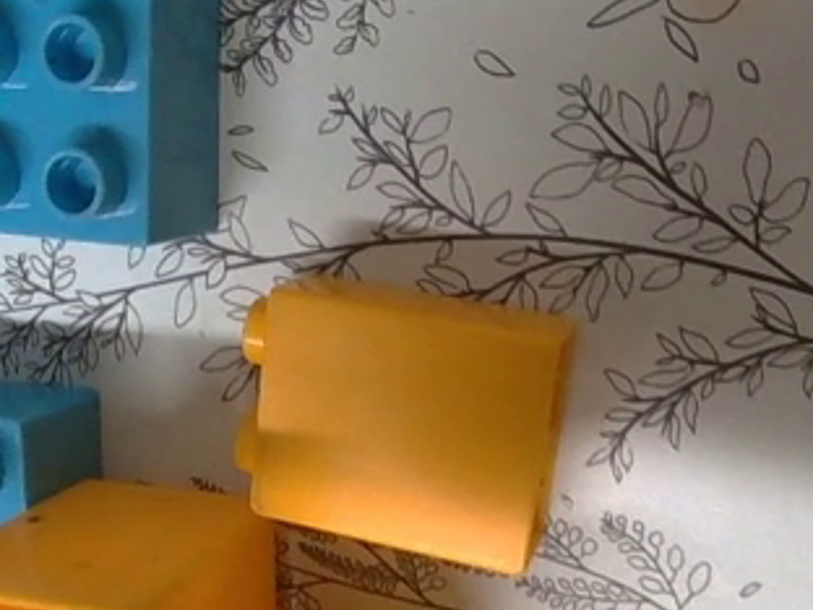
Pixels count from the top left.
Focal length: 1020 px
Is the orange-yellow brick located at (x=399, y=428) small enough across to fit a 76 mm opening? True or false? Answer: True.
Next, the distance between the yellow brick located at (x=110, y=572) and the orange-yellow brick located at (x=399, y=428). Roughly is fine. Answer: 39 mm.
